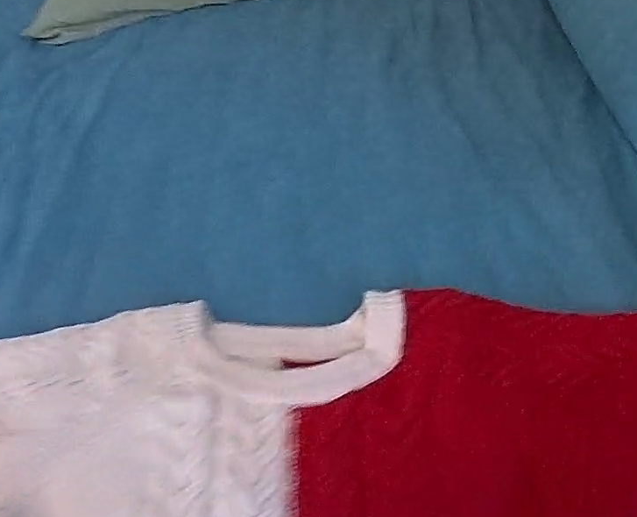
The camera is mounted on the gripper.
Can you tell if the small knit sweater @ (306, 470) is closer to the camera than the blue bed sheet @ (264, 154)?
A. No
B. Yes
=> B.
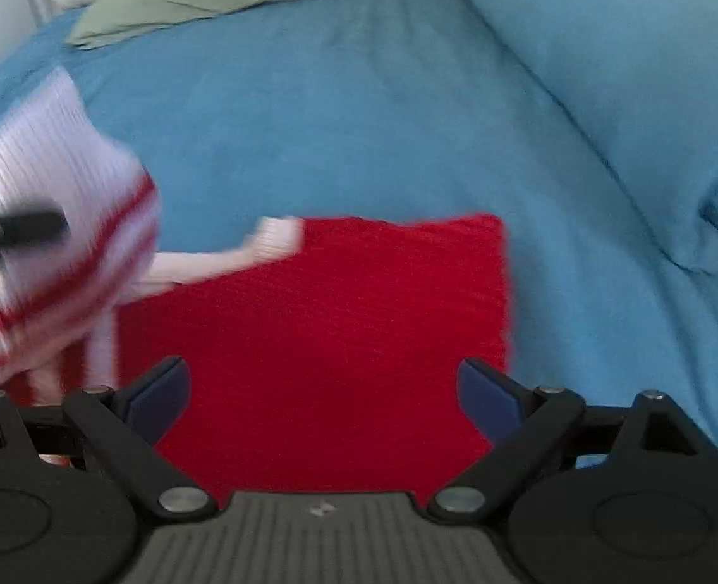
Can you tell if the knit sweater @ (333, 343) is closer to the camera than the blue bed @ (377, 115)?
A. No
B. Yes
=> B.
